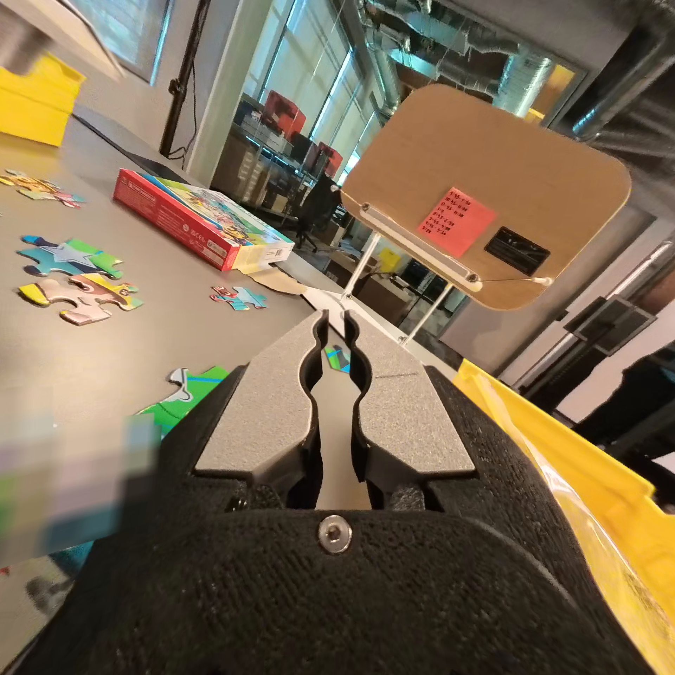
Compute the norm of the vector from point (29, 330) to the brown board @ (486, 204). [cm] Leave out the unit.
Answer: 49.0
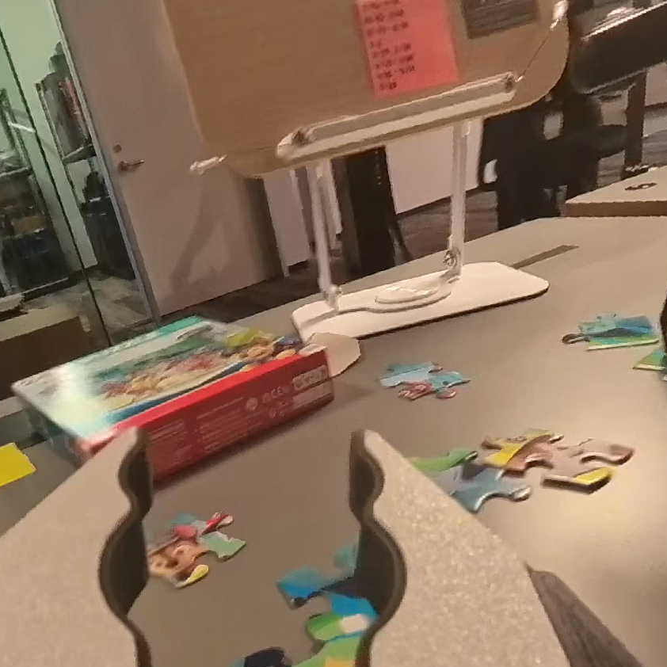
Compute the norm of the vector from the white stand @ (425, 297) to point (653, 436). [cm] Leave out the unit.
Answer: 33.0
